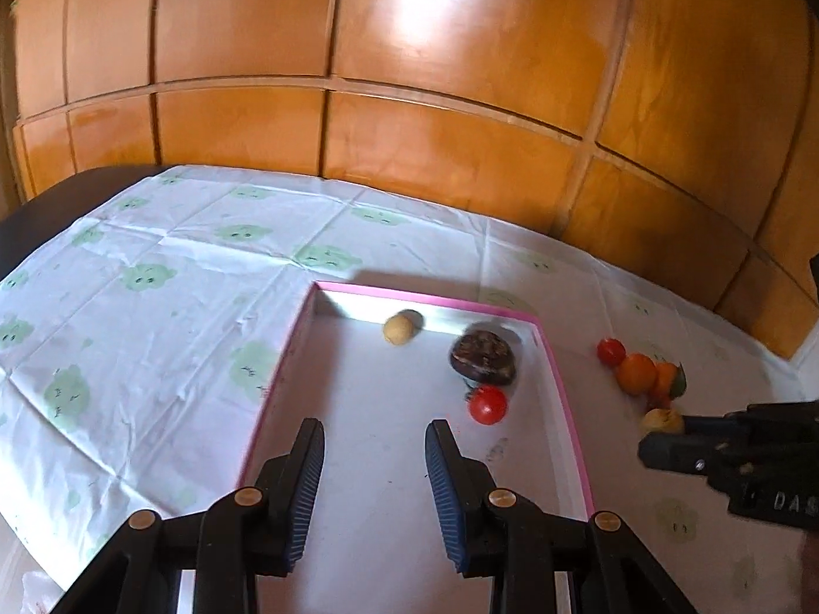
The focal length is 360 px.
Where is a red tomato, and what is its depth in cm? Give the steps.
Pixel: (487, 405)
Opposite edges: (488, 385), (488, 425)
Span in pixels = 425 - 385 = 40 px
Real span ≈ 2.5 cm
Distance from the camera = focal length * real span / span in pixels = 360 * 2.5 / 40 = 22.5 cm
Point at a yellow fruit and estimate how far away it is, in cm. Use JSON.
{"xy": [660, 420], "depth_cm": 13.7}
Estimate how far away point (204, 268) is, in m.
0.323
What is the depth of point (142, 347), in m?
0.242
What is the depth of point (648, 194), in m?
0.391
